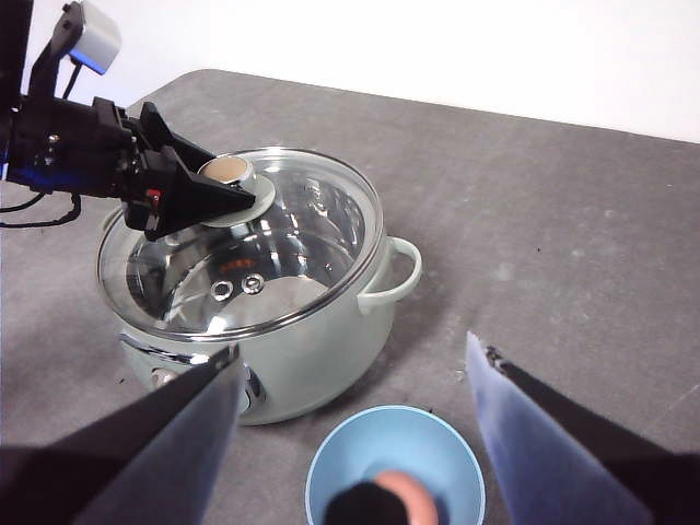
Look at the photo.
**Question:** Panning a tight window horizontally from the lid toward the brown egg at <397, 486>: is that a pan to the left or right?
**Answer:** right

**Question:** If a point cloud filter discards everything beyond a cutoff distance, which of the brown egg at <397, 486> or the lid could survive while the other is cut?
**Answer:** the brown egg

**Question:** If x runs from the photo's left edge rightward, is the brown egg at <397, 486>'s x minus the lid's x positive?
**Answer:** yes

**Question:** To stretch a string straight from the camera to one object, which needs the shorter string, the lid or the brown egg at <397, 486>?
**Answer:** the brown egg

